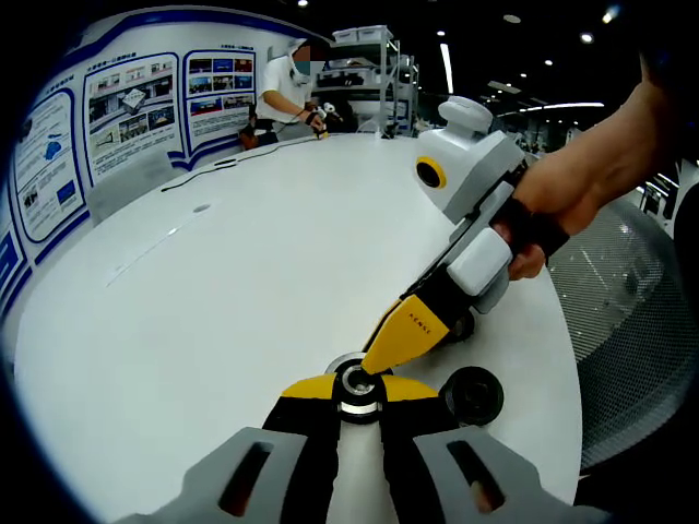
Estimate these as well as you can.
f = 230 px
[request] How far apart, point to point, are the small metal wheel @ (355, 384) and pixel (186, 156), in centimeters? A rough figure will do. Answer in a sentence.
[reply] Going straight from the small metal wheel @ (355, 384) to pixel (186, 156) covers 246 centimeters.
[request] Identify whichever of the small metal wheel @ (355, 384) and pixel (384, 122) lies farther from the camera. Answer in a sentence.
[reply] Measured from the camera, the farther of the small metal wheel @ (355, 384) and pixel (384, 122) is pixel (384, 122).
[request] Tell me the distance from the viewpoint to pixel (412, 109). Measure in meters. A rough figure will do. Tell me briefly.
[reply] Looking through the camera, pixel (412, 109) is about 2.90 meters away.
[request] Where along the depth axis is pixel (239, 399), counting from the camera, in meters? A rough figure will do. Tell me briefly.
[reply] The depth of pixel (239, 399) is 0.12 meters.
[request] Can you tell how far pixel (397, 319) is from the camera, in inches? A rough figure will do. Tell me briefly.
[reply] In camera coordinates, pixel (397, 319) has a depth of 5 inches.
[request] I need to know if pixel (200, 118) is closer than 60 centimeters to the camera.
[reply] Nope.
